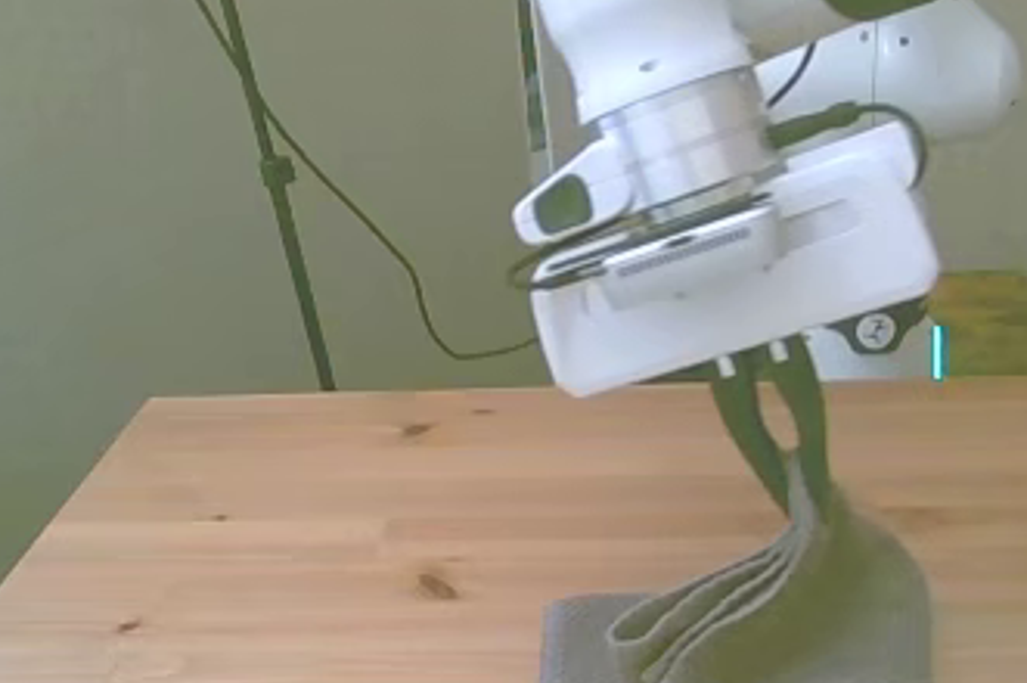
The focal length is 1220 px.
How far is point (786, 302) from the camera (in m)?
0.591
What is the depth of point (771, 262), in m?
0.587
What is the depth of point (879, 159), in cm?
56.2
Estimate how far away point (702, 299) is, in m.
0.599
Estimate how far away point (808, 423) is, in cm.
61.7
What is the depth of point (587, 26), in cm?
54.5
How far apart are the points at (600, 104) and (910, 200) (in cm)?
14.9
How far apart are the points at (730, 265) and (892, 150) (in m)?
0.092
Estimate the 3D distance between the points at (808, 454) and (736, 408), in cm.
4.3
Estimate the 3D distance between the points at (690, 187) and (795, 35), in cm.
11.5
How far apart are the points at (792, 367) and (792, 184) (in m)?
0.090
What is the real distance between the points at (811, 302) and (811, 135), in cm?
7.8
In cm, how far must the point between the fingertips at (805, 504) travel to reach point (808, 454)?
3.3
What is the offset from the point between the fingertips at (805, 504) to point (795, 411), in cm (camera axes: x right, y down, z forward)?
-0.7, -4.8, -2.7
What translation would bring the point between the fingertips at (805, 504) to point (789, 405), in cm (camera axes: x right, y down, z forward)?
-1.0, -5.1, -2.8
